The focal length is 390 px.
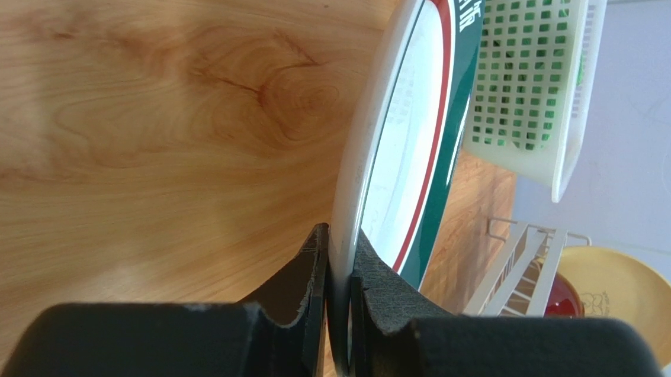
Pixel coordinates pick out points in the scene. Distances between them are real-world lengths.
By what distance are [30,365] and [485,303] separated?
0.42 metres

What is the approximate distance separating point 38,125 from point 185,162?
4.9 centimetres

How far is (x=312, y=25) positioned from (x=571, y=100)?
0.24 meters

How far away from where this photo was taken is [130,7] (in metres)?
0.12

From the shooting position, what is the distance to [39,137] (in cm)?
10.8

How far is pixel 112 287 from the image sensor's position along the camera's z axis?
0.13m

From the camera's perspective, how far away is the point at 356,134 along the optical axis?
3.93 inches

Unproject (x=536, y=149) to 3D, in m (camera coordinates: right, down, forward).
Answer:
(0.183, -0.036, 0.346)

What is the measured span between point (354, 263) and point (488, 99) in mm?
330

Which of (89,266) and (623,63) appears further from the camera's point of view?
(623,63)

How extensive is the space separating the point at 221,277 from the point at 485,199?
48.5 centimetres

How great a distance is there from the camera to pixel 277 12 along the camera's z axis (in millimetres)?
174

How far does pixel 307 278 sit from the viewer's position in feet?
0.29

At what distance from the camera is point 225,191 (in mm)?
167

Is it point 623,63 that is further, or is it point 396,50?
point 623,63

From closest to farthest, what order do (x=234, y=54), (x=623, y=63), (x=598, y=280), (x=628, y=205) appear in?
(x=234, y=54), (x=598, y=280), (x=623, y=63), (x=628, y=205)

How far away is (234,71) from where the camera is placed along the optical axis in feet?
0.53

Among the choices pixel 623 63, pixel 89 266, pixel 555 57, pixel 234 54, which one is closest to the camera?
pixel 89 266

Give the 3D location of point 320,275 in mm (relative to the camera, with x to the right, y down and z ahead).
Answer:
(-4, 21, 93)

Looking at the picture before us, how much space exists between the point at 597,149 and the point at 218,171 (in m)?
0.79

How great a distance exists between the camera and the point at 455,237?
470 mm

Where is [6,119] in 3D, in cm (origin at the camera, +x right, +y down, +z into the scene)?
(-8.7, -1.8, 10.2)

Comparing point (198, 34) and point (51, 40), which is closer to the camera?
point (51, 40)
